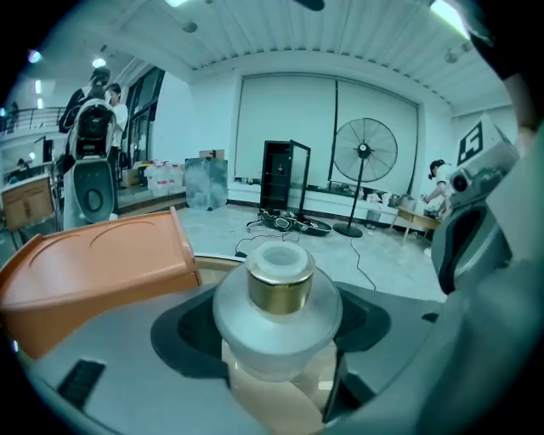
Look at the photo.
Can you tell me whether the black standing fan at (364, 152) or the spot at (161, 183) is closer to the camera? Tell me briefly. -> The black standing fan at (364, 152).
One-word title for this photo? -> Workshop
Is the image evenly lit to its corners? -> No, the corners are black around the round fisheye view.
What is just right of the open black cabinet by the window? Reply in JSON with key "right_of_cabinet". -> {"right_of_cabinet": "standing fan"}
